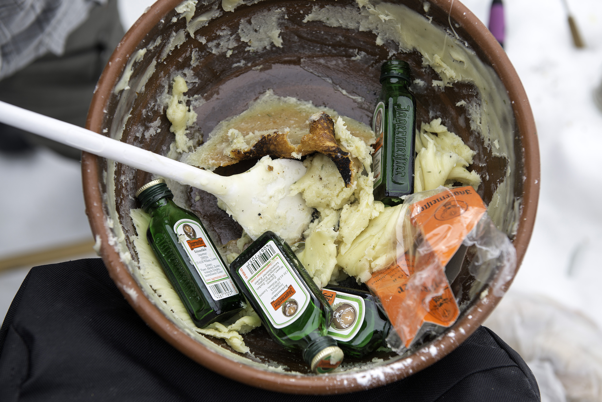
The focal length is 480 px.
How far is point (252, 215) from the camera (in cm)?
29.0
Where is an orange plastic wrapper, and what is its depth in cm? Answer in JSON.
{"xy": [426, 261], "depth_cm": 25.5}
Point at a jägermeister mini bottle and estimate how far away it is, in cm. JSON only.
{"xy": [189, 257], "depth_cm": 26.6}
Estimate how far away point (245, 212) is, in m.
0.290
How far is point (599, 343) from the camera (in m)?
0.403
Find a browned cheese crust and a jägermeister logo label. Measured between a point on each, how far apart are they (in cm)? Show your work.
Browned cheese crust: at (306, 147), depth ~ 28.9 cm
Jägermeister logo label: at (275, 286), depth ~ 26.1 cm
Gap in the image plane ~ 8.1 cm
Depth gap = 28.9 - 26.1 = 2.8 cm
Total distance = sqrt(gap in the image plane**2 + depth gap**2) = sqrt(8.1**2 + 2.8**2) = 8.6 cm
